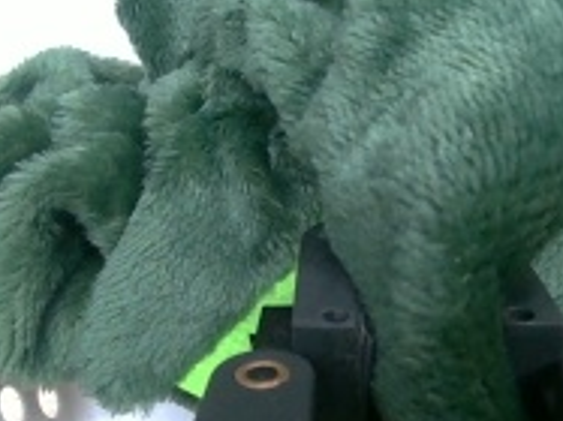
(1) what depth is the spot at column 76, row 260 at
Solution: Maybe 4.7 inches.
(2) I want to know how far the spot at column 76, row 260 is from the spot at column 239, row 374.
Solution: Straight line: 2.3 inches.
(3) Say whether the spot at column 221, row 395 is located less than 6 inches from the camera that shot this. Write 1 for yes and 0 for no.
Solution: 1
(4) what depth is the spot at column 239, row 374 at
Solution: Around 2.9 inches.
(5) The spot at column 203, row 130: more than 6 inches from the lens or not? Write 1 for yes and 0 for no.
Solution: 0
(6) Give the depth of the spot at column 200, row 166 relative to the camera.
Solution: It's about 4.0 inches away.
